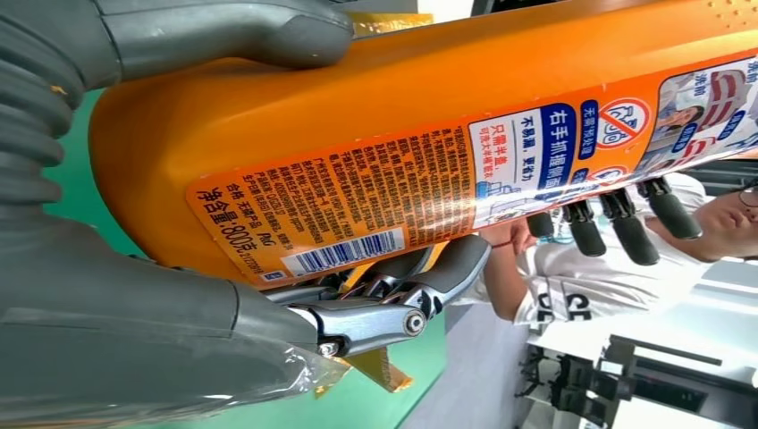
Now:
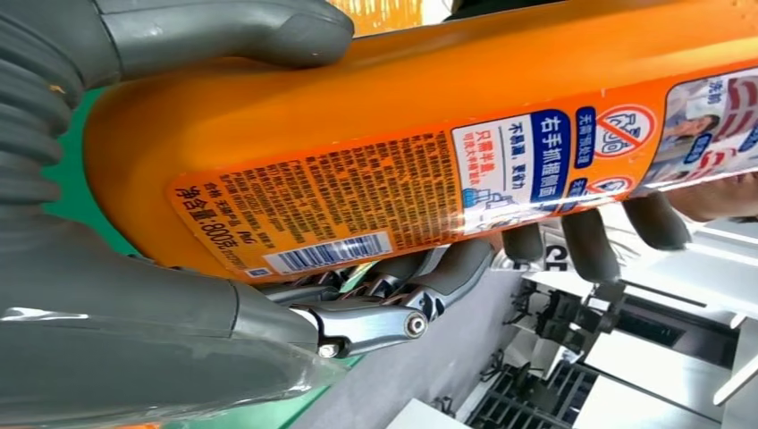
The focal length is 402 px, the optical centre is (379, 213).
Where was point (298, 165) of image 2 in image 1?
moved
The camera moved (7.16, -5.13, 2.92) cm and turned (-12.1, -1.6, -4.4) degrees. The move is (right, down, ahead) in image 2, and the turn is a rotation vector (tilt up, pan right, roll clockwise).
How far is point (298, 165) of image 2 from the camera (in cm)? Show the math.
Match in image 1: it moved, so can't triangulate
Estimated depth ≈ 11.1 cm
